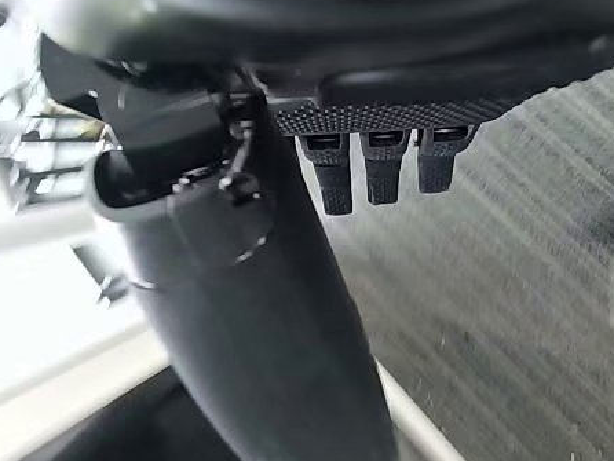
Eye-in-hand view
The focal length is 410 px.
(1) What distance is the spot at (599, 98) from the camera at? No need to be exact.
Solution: I'd estimate 50 cm.
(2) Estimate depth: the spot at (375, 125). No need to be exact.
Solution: Looks like 10 cm.
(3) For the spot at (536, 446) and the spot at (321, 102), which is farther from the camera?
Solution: The spot at (536, 446), by depth.
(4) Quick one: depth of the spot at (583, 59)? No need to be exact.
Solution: The camera is 6 cm from the spot at (583, 59).
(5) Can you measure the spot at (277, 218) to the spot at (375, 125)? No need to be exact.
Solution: Approximately 5 cm.
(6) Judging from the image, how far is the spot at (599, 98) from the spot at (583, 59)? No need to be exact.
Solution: They're about 57 cm apart.
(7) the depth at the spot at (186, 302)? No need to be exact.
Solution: I'd say 6 cm.
